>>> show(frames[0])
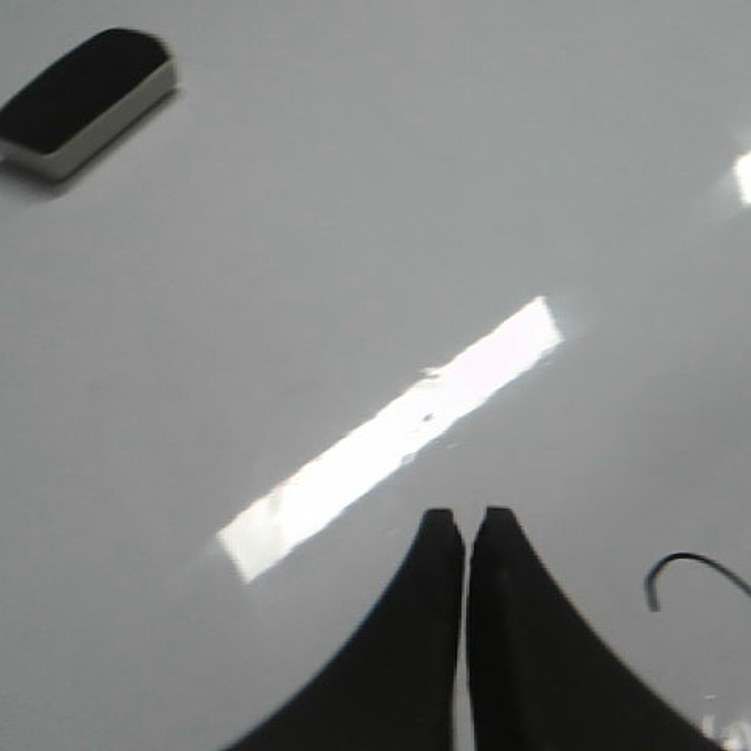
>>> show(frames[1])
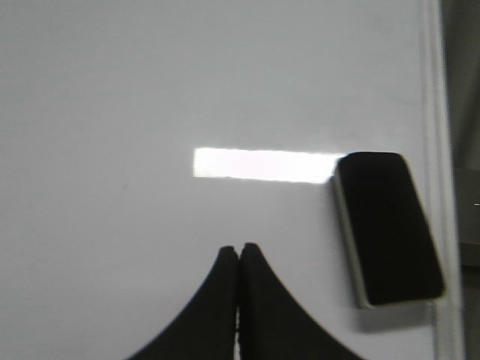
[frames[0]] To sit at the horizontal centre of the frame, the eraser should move right.
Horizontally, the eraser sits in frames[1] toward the right.
